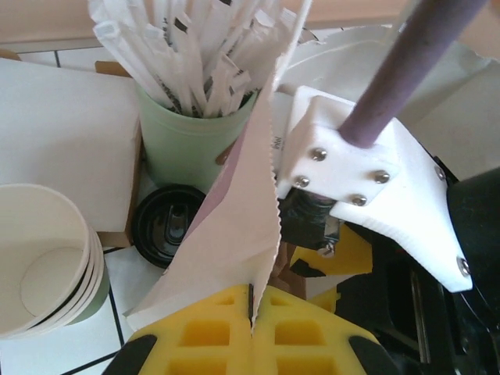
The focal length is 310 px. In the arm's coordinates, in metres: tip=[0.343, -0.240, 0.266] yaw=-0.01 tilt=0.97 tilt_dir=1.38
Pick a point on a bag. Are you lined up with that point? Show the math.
Bag: pixel (234, 234)
Where the gripper would land if lowered vertically: (191, 332)
Error right in the image ≈ -0.007 m (measured in the arm's xy plane; from this camera angle, the point appears right of the landing spot)
Error up in the image ≈ 0.020 m
Image right, in the arm's axes = (cos(yaw), sin(yaw)) = (cos(-0.01), sin(-0.01)) = (1.000, -0.010)
Image up, in the arm's axes = (-sin(yaw), cos(yaw)) = (0.010, 1.000)
Move = error right * image right + error up * image up = -0.007 * (1.000, -0.010) + 0.020 * (0.010, 1.000) = (-0.007, 0.020) m
Goal = tip + move = (0.343, -0.240) + (-0.007, 0.020) = (0.336, -0.220) m
Distance to move = sqrt((-0.007)^2 + 0.020^2) = 0.021 m
Lined up (within 0.02 m)? 0.021 >= 0.02, so no
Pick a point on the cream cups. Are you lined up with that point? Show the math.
Cream cups: pixel (43, 273)
Where the gripper would land if lowered vertically: (191, 332)
Error right in the image ≈ -0.130 m
Error up in the image ≈ 0.044 m
Image right, in the arm's axes = (cos(yaw), sin(yaw)) = (cos(-0.01), sin(-0.01)) = (1.000, -0.010)
Image up, in the arm's axes = (-sin(yaw), cos(yaw)) = (0.010, 1.000)
Move = error right * image right + error up * image up = -0.130 * (1.000, -0.010) + 0.044 * (0.010, 1.000) = (-0.130, 0.045) m
Goal = tip + move = (0.343, -0.240) + (-0.130, 0.045) = (0.213, -0.195) m
Distance to move = sqrt((-0.130)^2 + 0.045^2) = 0.138 m
Lined up (within 0.02 m)? 0.138 >= 0.02, so no
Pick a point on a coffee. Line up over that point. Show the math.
Coffee: pixel (166, 227)
Where the gripper would land if lowered vertically: (191, 332)
Error right in the image ≈ -0.033 m
Error up in the image ≈ 0.105 m
Image right, in the arm's axes = (cos(yaw), sin(yaw)) = (cos(-0.01), sin(-0.01)) = (1.000, -0.010)
Image up, in the arm's axes = (-sin(yaw), cos(yaw)) = (0.010, 1.000)
Move = error right * image right + error up * image up = -0.033 * (1.000, -0.010) + 0.105 * (0.010, 1.000) = (-0.032, 0.105) m
Goal = tip + move = (0.343, -0.240) + (-0.032, 0.105) = (0.311, -0.135) m
Distance to move = sqrt((-0.032)^2 + 0.105^2) = 0.110 m
Lined up before moving (within 0.02 m)? 0.110 >= 0.02, so no
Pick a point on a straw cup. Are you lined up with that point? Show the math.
Straw cup: pixel (191, 148)
Where the gripper would land if lowered vertically: (191, 332)
Error right in the image ≈ -0.019 m
Error up in the image ≈ 0.151 m
Image right, in the arm's axes = (cos(yaw), sin(yaw)) = (cos(-0.01), sin(-0.01)) = (1.000, -0.010)
Image up, in the arm's axes = (-sin(yaw), cos(yaw)) = (0.010, 1.000)
Move = error right * image right + error up * image up = -0.019 * (1.000, -0.010) + 0.151 * (0.010, 1.000) = (-0.017, 0.151) m
Goal = tip + move = (0.343, -0.240) + (-0.017, 0.151) = (0.326, -0.089) m
Distance to move = sqrt((-0.017)^2 + 0.151^2) = 0.152 m
Lined up (within 0.02 m)? 0.152 >= 0.02, so no
